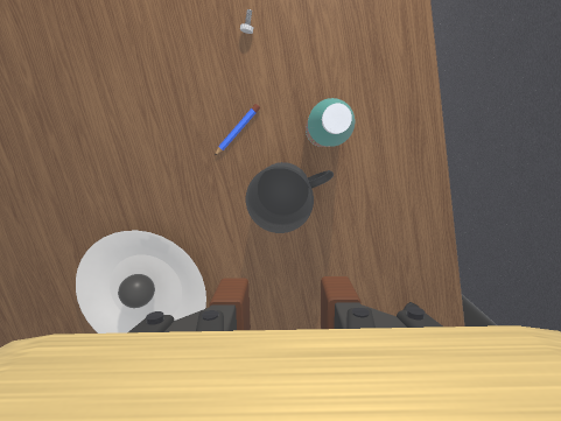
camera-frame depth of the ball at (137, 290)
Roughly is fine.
0.50 m
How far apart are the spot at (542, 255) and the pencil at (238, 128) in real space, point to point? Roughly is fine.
1.43 m
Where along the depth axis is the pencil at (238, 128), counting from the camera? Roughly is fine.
0.49 m
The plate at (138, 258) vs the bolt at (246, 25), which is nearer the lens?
the bolt
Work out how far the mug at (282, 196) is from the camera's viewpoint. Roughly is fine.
0.51 m
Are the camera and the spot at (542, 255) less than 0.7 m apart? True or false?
false
